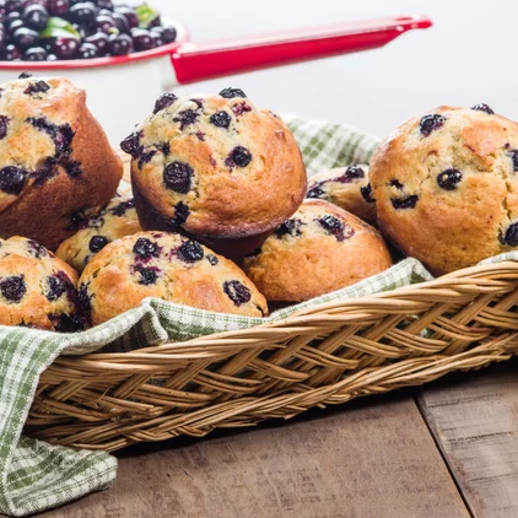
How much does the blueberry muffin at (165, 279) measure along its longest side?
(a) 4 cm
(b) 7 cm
b
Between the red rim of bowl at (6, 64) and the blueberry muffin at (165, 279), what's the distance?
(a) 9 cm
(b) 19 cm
b
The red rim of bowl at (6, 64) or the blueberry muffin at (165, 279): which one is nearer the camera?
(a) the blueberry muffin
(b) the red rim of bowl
a
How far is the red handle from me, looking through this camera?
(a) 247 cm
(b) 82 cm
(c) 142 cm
b
